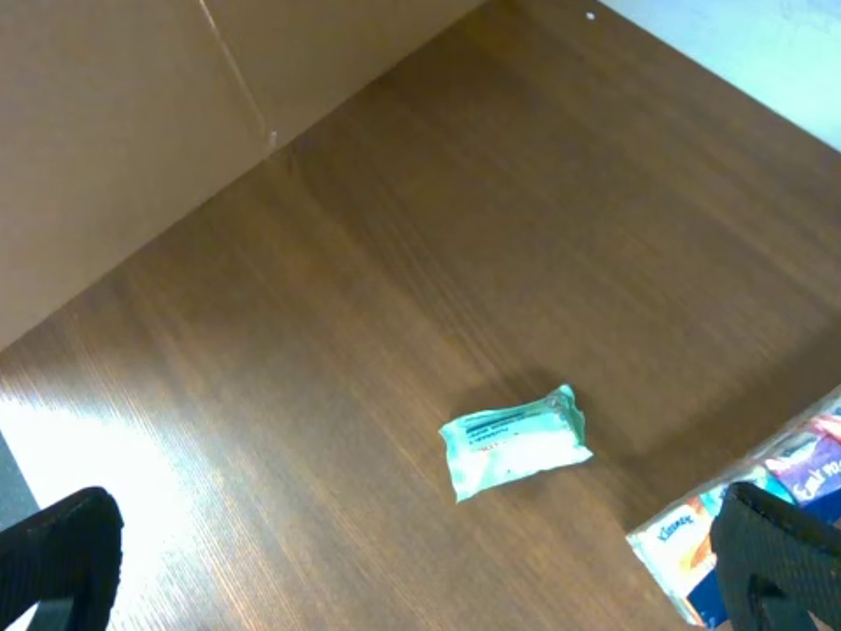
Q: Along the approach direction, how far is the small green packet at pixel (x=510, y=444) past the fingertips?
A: Approximately 11.4 in.
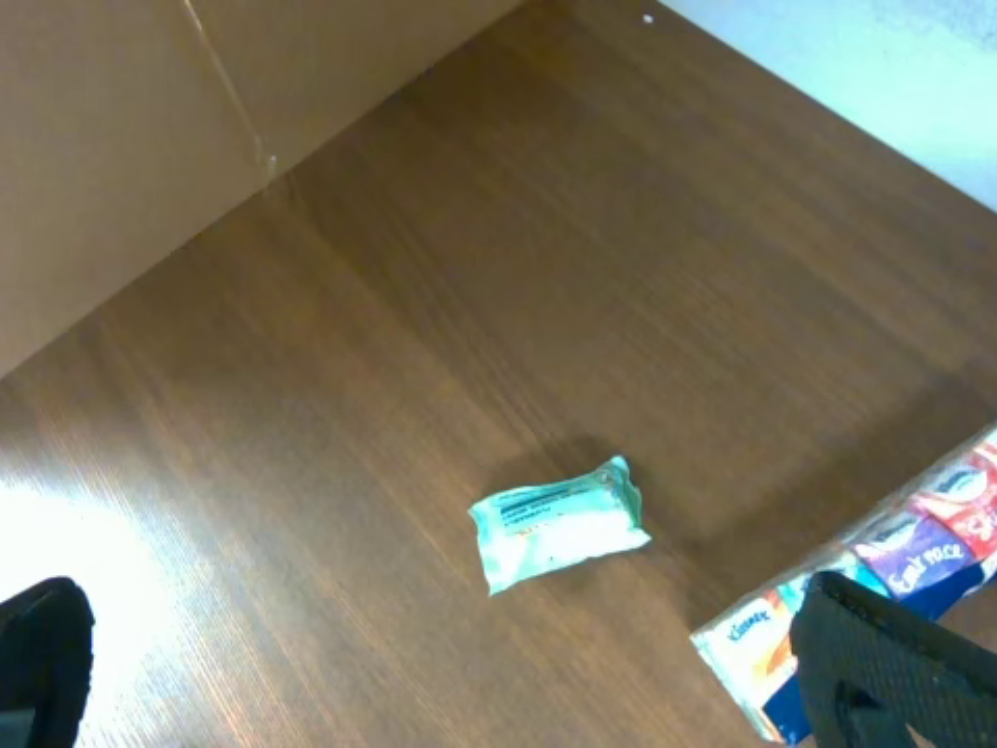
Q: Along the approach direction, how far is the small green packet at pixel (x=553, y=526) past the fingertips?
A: Approximately 11.4 in.
